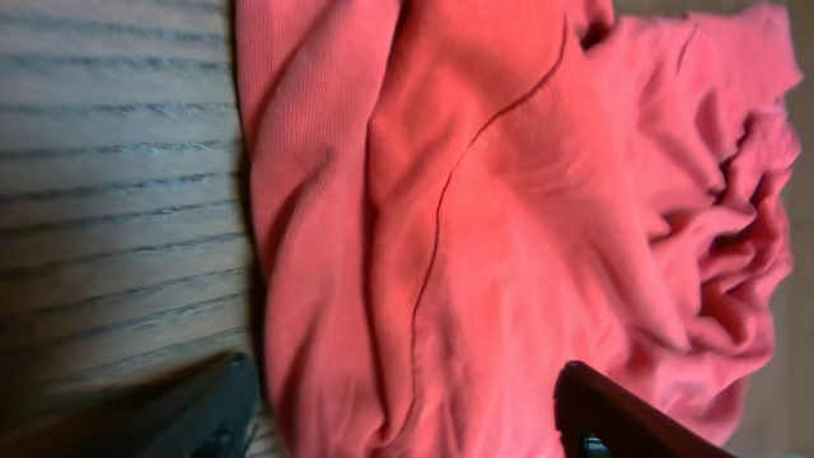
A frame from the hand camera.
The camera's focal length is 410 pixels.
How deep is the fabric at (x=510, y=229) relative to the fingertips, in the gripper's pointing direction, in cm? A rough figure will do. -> 7 cm
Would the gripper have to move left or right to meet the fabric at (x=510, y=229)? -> Right
